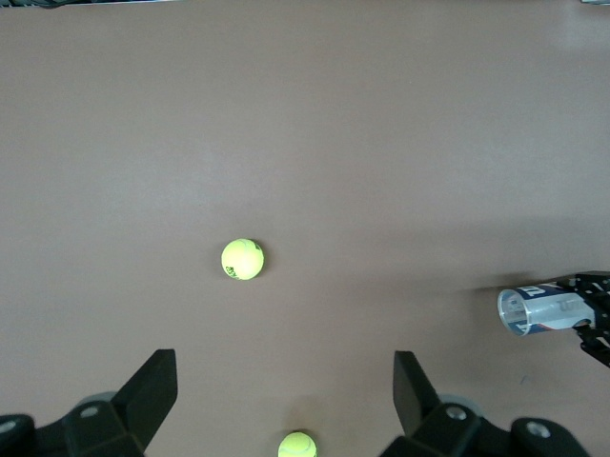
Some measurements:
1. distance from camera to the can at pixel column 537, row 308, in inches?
21.4 inches
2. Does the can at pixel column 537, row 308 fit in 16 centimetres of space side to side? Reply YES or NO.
YES
